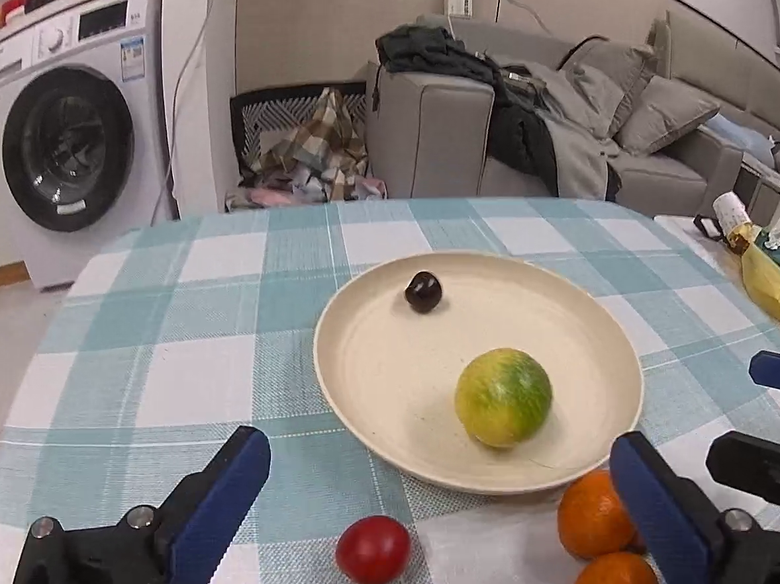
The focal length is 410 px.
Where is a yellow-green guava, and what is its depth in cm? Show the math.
Location: (503, 397)
Opposite edges: (481, 354), (526, 441)
Size in the image = sqrt((526 - 481)**2 + (441 - 354)**2) = 98 px
True size ~ 4.7 cm
Depth = focal length * true size / size in the image = 410 * 4.7 / 98 = 19.7 cm
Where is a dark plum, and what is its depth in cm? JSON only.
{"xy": [424, 293], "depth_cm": 27.2}
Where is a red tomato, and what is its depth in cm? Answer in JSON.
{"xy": [374, 549], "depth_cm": 13.4}
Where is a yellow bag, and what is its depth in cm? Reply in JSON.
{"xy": [774, 286], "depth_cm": 48.1}
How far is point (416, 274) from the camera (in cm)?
28.1
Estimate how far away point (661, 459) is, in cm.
8.6
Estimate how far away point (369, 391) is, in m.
0.222
